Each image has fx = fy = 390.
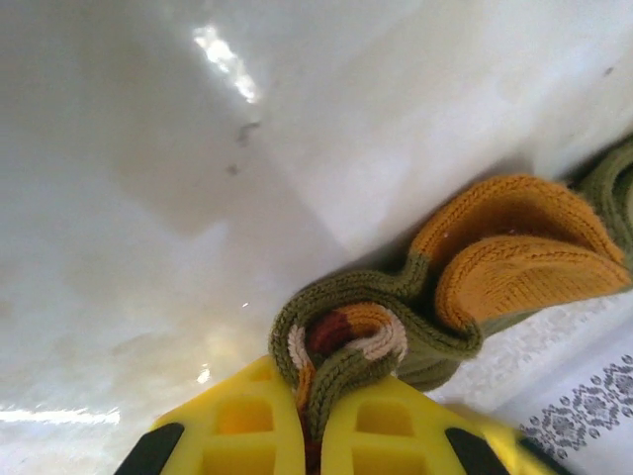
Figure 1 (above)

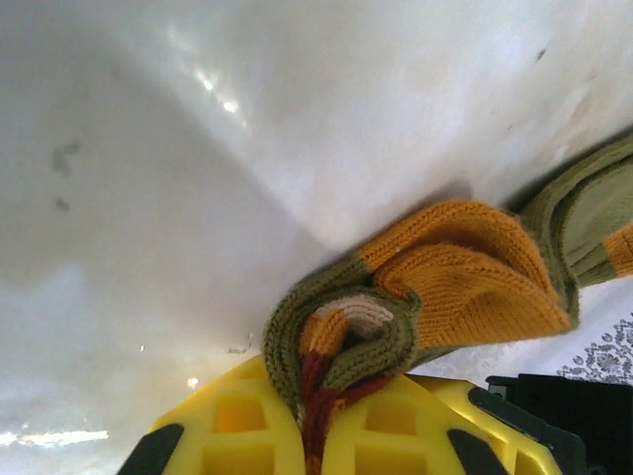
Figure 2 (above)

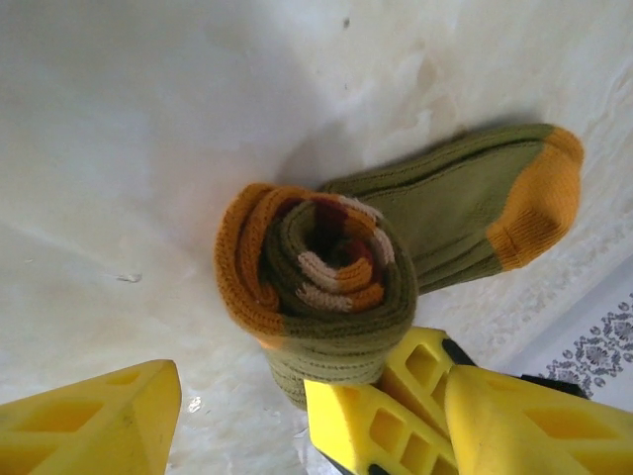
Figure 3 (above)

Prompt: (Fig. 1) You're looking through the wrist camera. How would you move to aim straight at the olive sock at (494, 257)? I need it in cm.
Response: Right 4.0 cm; up 3.1 cm.

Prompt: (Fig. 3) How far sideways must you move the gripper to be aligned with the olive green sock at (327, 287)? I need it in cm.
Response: Right 0.3 cm.

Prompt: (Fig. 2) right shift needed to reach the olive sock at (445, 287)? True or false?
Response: True.

